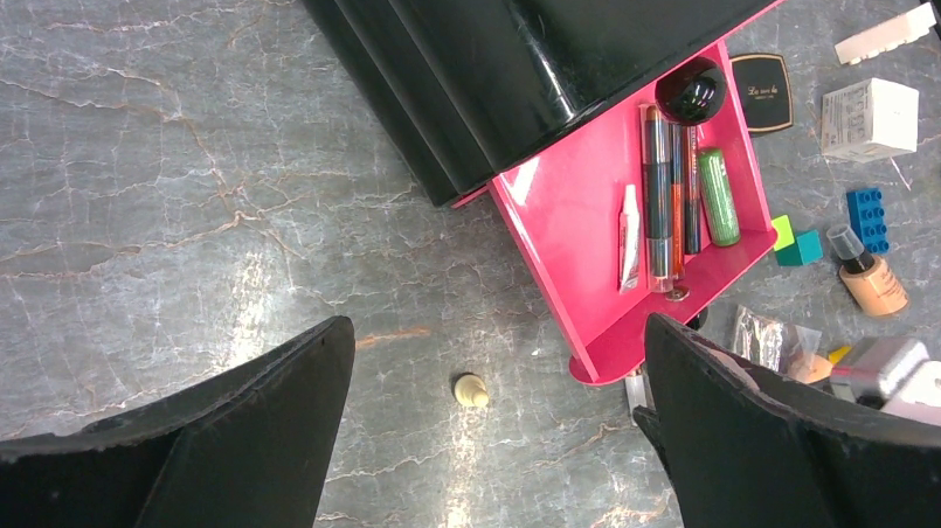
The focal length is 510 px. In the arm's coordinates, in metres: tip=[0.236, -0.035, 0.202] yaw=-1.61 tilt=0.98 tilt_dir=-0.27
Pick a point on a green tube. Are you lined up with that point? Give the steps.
Green tube: at (717, 195)
Where the gripper would land if it went straight down: (404, 308)
Error right in the picture ≈ 0.199 m
Error up in the picture ≈ 0.075 m
Picture right, in the arm's axes = (cos(yaw), sin(yaw)) = (cos(-1.61), sin(-1.61)) = (-0.039, -0.999)
Picture up, in the arm's axes = (-sin(yaw), cos(yaw)) = (0.999, -0.039)
Move = error right × picture right + error up × picture up = 0.199 × (-0.039, -0.999) + 0.075 × (0.999, -0.039) = (0.067, -0.202) m
Target = tip + move = (0.236, -0.035) + (0.067, -0.202) = (0.303, -0.237) m
Distance to move = √(0.067² + (-0.202)²) = 0.213 m
Lined up (within 0.02 m)? 0.213 ≥ 0.02, so no
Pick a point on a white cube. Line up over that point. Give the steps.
White cube: at (872, 109)
Where the gripper would land if it went straight down: (404, 308)
Error right in the picture ≈ 0.382 m
Error up in the picture ≈ 0.162 m
Picture right, in the arm's axes = (cos(yaw), sin(yaw)) = (cos(-1.61), sin(-1.61)) = (-0.039, -0.999)
Picture up, in the arm's axes = (-sin(yaw), cos(yaw)) = (0.999, -0.039)
Move = error right × picture right + error up × picture up = 0.382 × (-0.039, -0.999) + 0.162 × (0.999, -0.039) = (0.147, -0.388) m
Target = tip + move = (0.236, -0.035) + (0.147, -0.388) = (0.383, -0.423) m
Distance to move = √(0.147² + (-0.388)²) = 0.415 m
Already lined up (within 0.02 m)? 0.415 ≥ 0.02, so no
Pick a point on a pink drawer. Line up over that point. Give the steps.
Pink drawer: at (559, 193)
Where the gripper would land if it went straight down: (404, 308)
Error right in the picture ≈ 0.081 m
Error up in the picture ≈ 0.068 m
Picture right, in the arm's axes = (cos(yaw), sin(yaw)) = (cos(-1.61), sin(-1.61)) = (-0.039, -0.999)
Picture up, in the arm's axes = (-sin(yaw), cos(yaw)) = (0.999, -0.039)
Move = error right × picture right + error up × picture up = 0.081 × (-0.039, -0.999) + 0.068 × (0.999, -0.039) = (0.065, -0.084) m
Target = tip + move = (0.236, -0.035) + (0.065, -0.084) = (0.301, -0.119) m
Distance to move = √(0.065² + (-0.084)²) = 0.106 m
Already lined up (within 0.02 m)? 0.106 ≥ 0.02, so no
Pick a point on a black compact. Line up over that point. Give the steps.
Black compact: at (762, 85)
Where the gripper would land if it went straight down: (404, 308)
Error right in the picture ≈ 0.289 m
Error up in the picture ≈ 0.179 m
Picture right, in the arm's axes = (cos(yaw), sin(yaw)) = (cos(-1.61), sin(-1.61)) = (-0.039, -0.999)
Picture up, in the arm's axes = (-sin(yaw), cos(yaw)) = (0.999, -0.039)
Move = error right × picture right + error up × picture up = 0.289 × (-0.039, -0.999) + 0.179 × (0.999, -0.039) = (0.168, -0.296) m
Target = tip + move = (0.236, -0.035) + (0.168, -0.296) = (0.404, -0.331) m
Distance to move = √(0.168² + (-0.296)²) = 0.340 m
Already lined up (within 0.02 m)? 0.340 ≥ 0.02, so no
